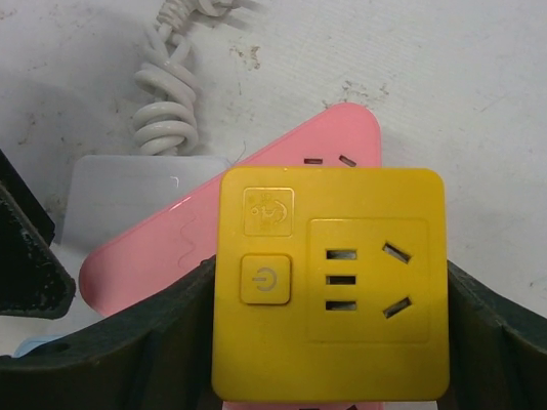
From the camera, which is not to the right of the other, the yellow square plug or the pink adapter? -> The pink adapter
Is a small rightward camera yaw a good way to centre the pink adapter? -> No
